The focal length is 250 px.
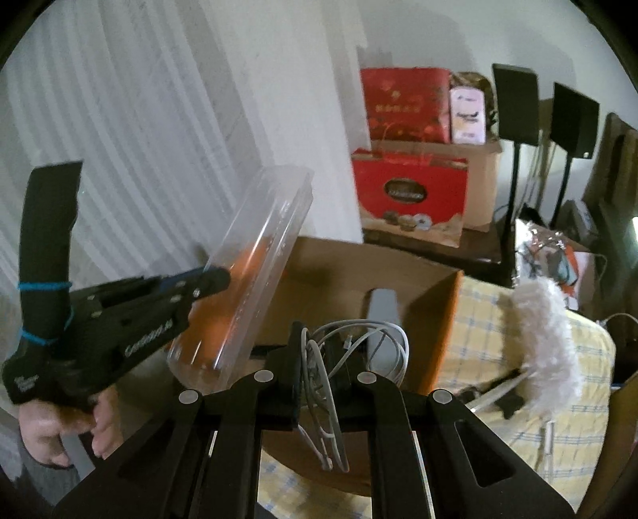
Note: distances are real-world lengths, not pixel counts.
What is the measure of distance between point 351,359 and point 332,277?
0.817ft

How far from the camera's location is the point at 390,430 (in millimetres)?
50

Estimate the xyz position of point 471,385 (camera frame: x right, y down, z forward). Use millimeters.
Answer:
(183, 138, 218)

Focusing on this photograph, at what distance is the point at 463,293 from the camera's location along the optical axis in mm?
305

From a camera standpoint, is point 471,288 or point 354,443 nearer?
point 354,443

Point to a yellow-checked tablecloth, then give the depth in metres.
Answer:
(492, 339), 0.247 metres

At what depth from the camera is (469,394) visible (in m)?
0.210

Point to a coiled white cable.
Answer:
(359,343)

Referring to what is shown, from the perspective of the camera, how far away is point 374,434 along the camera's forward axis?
0.169 ft

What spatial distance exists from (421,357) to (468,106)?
0.750 meters

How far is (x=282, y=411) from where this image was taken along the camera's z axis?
64 mm

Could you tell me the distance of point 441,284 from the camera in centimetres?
25.8

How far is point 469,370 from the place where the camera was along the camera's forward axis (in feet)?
0.760

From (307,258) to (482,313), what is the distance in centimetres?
26.1

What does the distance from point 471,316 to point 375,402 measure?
0.962 ft

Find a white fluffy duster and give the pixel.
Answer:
(546, 343)

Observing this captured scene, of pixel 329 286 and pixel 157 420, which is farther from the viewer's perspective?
pixel 329 286

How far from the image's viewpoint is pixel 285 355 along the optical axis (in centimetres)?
9.0

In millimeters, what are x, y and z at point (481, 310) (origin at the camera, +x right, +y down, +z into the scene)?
(232, 61, 281)
